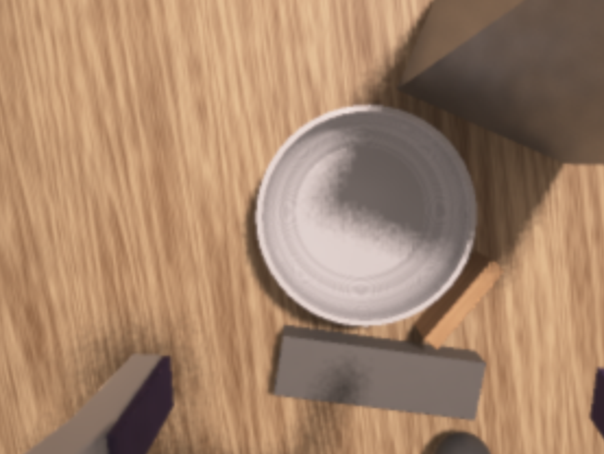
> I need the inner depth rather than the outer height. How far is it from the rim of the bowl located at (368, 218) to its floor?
About 3.9 cm
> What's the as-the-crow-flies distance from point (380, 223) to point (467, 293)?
About 7.0 cm
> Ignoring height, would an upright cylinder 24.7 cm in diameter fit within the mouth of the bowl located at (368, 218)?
Nope
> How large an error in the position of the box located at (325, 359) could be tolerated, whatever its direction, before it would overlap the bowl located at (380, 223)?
About 2.2 cm
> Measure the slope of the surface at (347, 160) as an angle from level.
About 1°
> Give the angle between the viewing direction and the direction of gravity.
About 7°
